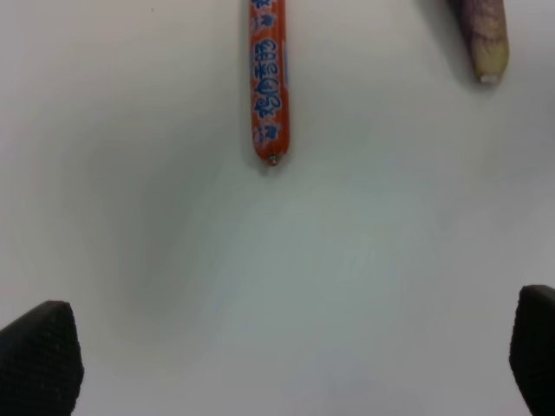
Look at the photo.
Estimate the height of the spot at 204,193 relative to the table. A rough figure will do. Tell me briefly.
Its height is 0.00 metres.
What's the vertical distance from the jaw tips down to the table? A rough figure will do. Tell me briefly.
The tips are 0.23 metres up.
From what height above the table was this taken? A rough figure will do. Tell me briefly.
The camera is at 0.36 metres.
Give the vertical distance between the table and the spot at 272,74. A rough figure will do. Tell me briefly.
It's 0.03 metres up.
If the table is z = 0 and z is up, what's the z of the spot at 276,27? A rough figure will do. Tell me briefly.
Its height is 0.03 metres.
